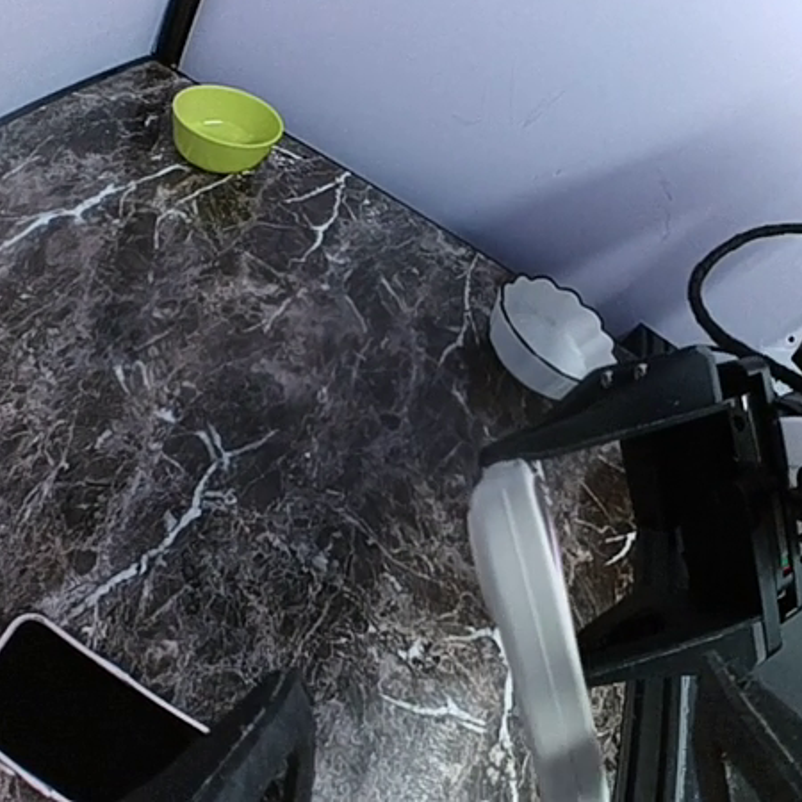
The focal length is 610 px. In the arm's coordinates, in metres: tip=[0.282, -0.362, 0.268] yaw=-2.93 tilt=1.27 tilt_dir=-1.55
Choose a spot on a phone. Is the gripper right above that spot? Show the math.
Phone: pixel (81, 731)
Spot straight below the gripper: (506, 700)
Error right in the picture: about -0.088 m
Error up in the picture: about 0.006 m (measured in the arm's xy plane; from this camera angle, the point appears below the landing spot)
Picture right, in the arm's axes = (cos(yaw), sin(yaw)) = (cos(-2.93), sin(-2.93)) = (-0.978, -0.210)
Picture up, in the arm's axes = (-sin(yaw), cos(yaw)) = (0.210, -0.978)
Move = error right * picture right + error up * picture up = -0.088 * (-0.978, -0.210) + 0.006 * (0.210, -0.978) = (0.087, 0.013) m
Target = tip + move = (0.282, -0.362) + (0.087, 0.013) = (0.369, -0.349) m
Distance to move = sqrt(0.087^2 + 0.013^2) = 0.088 m
Lined up (within 0.02 m)? 0.088 >= 0.02, so no
